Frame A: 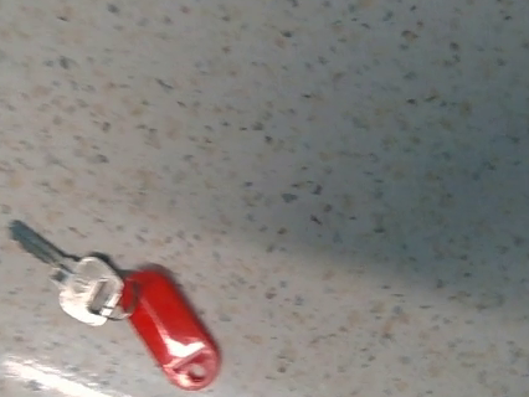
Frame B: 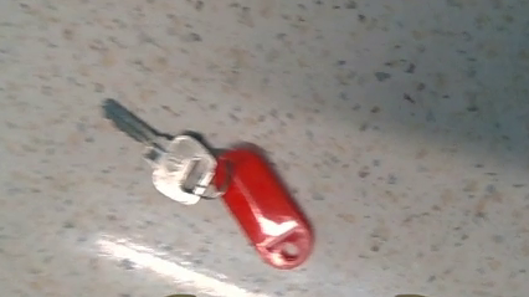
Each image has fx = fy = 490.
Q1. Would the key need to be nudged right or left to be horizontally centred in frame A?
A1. Right

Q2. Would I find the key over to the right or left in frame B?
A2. Left

